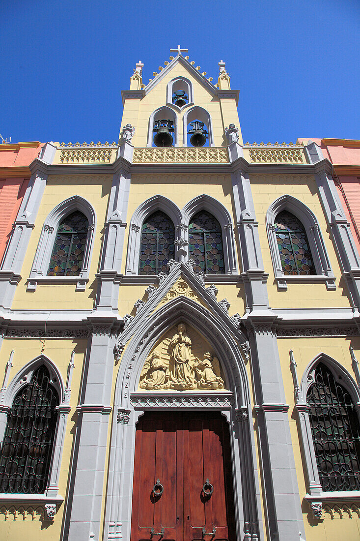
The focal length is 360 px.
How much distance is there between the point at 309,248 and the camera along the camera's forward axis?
10.9 metres

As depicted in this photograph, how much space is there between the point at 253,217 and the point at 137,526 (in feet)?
27.5

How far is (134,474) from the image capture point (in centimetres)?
783

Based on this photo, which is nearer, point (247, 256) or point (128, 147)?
point (247, 256)

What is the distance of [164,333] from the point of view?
942cm

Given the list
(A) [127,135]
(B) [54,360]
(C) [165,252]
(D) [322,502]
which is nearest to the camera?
(D) [322,502]

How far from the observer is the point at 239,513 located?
730cm

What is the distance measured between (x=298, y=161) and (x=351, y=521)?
34.1 ft

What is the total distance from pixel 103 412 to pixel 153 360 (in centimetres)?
170

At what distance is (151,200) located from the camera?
37.7ft

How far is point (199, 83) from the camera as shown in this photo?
610 inches

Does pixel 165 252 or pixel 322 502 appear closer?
pixel 322 502

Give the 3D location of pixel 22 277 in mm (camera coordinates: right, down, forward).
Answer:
(-4492, 189, 10117)

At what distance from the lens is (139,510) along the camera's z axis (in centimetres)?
755

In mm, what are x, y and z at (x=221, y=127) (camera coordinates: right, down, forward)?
(1601, -5556, 13781)

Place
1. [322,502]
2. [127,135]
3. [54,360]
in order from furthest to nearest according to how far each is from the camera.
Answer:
1. [127,135]
2. [54,360]
3. [322,502]

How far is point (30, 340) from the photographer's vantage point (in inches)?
358

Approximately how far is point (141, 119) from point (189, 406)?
1108 cm

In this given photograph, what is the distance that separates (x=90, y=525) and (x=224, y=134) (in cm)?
1253

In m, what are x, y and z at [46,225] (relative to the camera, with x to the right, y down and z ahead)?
(-4.17, -1.42, 11.09)

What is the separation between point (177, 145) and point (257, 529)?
38.6 feet

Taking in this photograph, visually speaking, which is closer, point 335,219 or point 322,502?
point 322,502

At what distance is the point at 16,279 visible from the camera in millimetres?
9953
